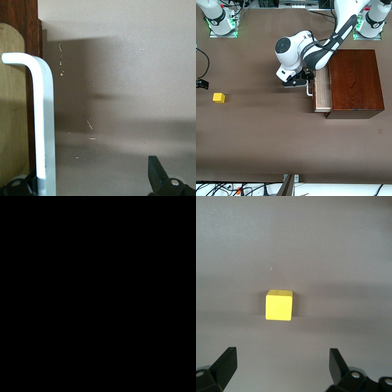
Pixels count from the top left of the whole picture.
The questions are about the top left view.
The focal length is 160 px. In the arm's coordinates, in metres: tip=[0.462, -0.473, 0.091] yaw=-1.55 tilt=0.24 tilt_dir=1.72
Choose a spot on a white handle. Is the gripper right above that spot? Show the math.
White handle: at (45, 122)
Going straight down, the gripper lands at: (119, 130)
Gap right in the image ≈ -0.022 m
Gap up in the image ≈ 0.053 m
Image right, in the arm's axes = (cos(yaw), sin(yaw)) = (cos(-1.55), sin(-1.55)) = (0.021, -1.000)
Image up, in the arm's axes = (-sin(yaw), cos(yaw)) = (1.000, 0.021)
Move = gap right × image right + gap up × image up = -0.022 × (0.021, -1.000) + 0.053 × (1.000, 0.021) = (0.053, 0.023) m
New position = tip + move = (0.462, -0.473) + (0.053, 0.023) = (0.515, -0.450) m
Length of the move = √(0.053² + 0.023²) = 0.058 m
Lined up (within 0.02 m)? 0.058 ≥ 0.02, so no
